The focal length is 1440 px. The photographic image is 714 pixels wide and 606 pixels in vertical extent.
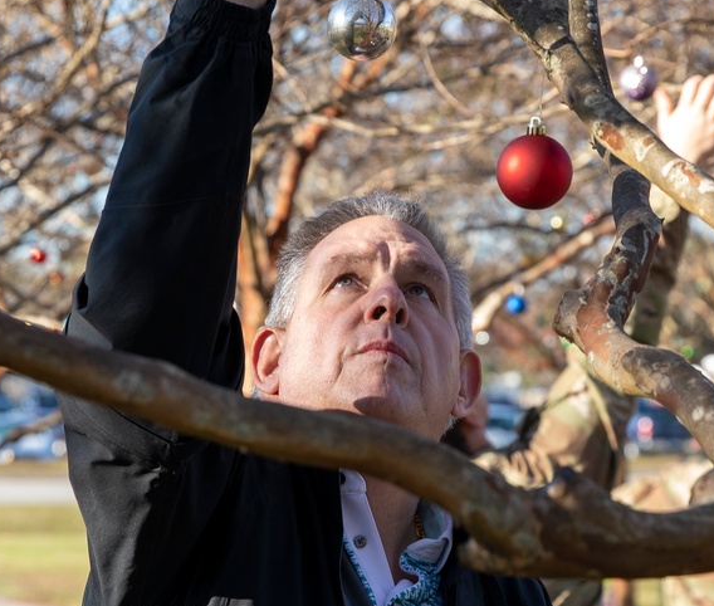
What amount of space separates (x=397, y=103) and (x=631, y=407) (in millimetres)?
5307

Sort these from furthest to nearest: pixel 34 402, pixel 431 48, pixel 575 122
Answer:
1. pixel 34 402
2. pixel 575 122
3. pixel 431 48

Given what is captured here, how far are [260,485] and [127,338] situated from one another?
0.45 metres

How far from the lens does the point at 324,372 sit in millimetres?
2202

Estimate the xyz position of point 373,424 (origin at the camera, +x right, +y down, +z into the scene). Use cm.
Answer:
(1, 10, 121)

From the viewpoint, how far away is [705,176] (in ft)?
6.12

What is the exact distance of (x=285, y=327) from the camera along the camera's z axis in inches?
93.8

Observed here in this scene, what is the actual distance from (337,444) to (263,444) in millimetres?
61

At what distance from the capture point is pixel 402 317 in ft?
7.31

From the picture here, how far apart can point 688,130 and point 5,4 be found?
3.81 m

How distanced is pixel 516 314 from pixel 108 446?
8.99 meters

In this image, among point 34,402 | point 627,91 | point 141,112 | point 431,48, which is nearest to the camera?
point 141,112

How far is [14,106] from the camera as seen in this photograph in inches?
256

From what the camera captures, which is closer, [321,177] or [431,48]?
[431,48]

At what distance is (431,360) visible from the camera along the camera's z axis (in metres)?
2.25

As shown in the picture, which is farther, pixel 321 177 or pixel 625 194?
pixel 321 177

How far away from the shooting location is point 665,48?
24.5ft

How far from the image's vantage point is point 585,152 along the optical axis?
8.27m

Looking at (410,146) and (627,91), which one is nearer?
(627,91)

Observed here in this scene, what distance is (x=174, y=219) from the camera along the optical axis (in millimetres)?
1679

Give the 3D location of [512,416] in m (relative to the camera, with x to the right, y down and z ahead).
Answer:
(4.00, 2.93, 37.36)

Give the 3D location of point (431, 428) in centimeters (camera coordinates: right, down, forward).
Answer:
(12, 19, 226)

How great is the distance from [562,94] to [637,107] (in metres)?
4.70
